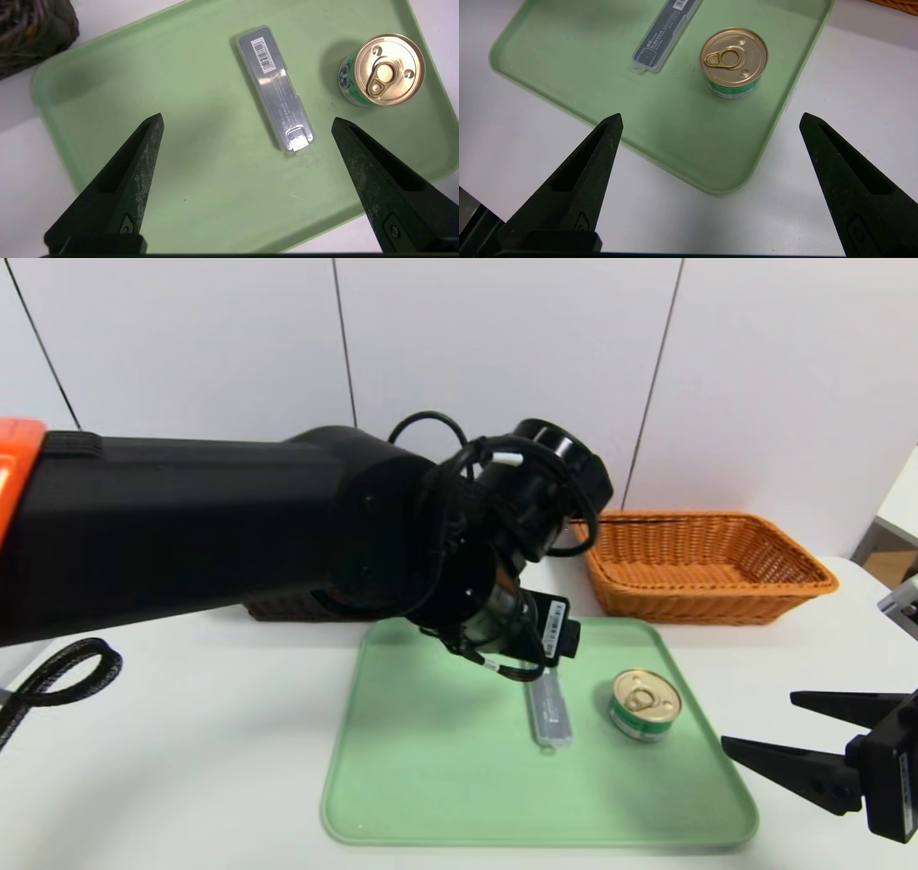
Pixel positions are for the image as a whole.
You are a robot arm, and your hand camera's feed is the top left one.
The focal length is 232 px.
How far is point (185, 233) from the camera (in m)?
0.24
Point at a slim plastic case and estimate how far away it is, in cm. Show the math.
Location: (276, 89)
Opposite edges: (251, 31), (300, 149)
Span in the image = sqrt((300 - 251)^2 + (149 - 31)^2) = 128 px
Physical span: about 12.4 cm
Distance from the camera = focal length * physical span / span in the image = 232 * 12.4 / 128 = 22.5 cm
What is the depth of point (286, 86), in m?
0.23
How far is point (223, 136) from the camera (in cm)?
23.8
